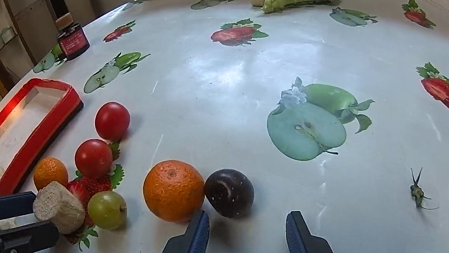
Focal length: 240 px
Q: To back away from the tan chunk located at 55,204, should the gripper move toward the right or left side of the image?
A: right
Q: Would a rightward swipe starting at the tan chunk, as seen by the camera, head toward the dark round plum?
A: yes
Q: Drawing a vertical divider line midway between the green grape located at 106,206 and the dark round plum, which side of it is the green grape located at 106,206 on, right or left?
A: left
